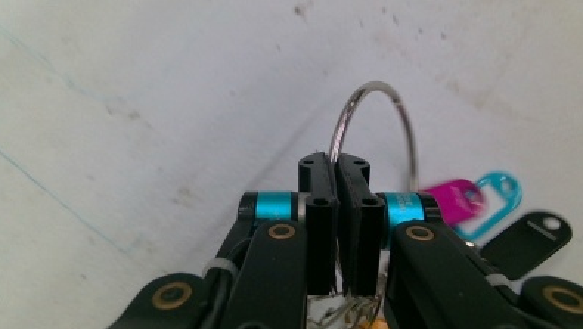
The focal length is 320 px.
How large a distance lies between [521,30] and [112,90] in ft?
0.81

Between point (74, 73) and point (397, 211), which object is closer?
point (397, 211)

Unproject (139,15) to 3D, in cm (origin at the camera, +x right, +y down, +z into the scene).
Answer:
(-9.3, -9.1, 19.7)

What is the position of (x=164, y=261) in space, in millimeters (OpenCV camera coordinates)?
(-66, 51, 168)

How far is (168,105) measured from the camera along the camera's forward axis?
0.18 m

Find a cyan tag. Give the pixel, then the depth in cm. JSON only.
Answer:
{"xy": [499, 198], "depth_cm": 17.0}

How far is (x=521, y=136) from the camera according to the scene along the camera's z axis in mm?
177

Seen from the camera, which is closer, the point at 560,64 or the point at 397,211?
the point at 397,211

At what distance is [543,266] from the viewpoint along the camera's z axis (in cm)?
16.3

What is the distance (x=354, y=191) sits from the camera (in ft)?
0.29

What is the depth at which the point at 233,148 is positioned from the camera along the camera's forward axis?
7.06 inches

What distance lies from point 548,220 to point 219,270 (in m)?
0.18

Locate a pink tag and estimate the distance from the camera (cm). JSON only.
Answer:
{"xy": [455, 195], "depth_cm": 17.1}

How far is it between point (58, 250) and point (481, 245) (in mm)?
224

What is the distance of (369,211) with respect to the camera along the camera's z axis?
79 millimetres

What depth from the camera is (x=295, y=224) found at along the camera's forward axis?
0.07m

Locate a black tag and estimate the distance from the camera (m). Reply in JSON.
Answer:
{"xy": [524, 242], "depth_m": 0.165}

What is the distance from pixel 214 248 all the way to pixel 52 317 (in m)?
0.09

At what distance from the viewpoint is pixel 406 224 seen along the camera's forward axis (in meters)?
0.07
